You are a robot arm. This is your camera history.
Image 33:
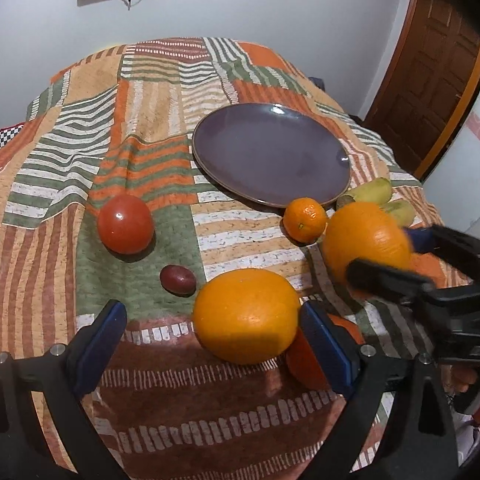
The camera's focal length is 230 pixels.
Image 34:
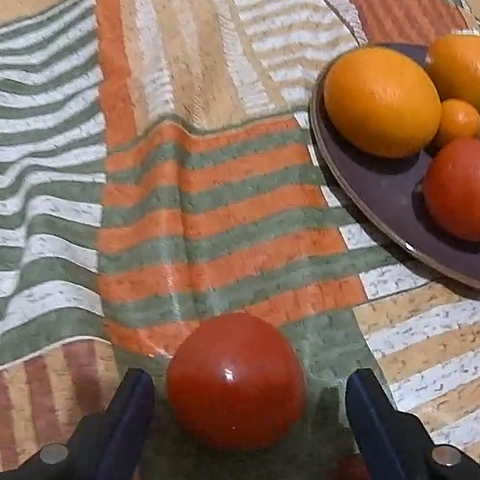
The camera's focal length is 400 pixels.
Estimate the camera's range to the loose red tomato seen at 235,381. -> It's 11.7 cm away.
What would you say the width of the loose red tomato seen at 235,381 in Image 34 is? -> 4.5 cm wide.
